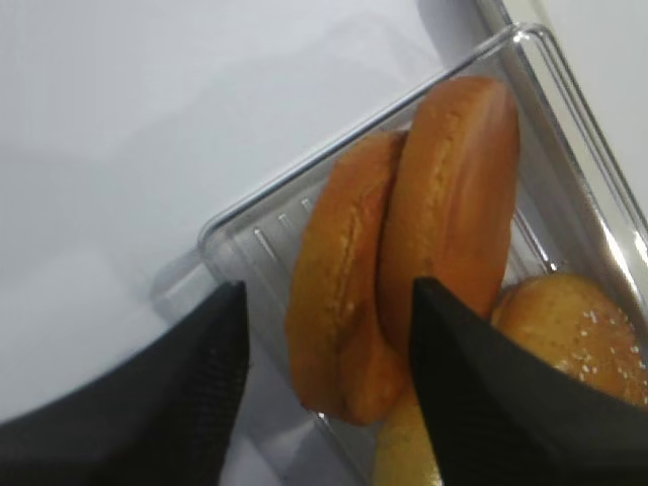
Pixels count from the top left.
Prompt: fingertips—the tray near column 579, row 222 distance, in millimeters?
Response: 136 mm

